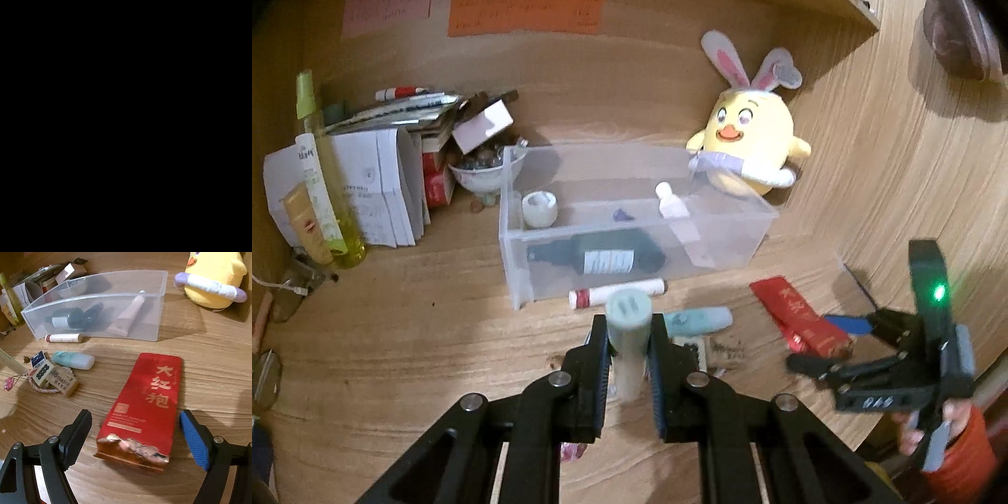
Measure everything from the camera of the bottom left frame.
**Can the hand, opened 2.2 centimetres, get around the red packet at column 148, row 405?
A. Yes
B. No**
B.

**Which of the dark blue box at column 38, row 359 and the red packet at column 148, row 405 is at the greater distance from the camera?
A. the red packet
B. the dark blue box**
B.

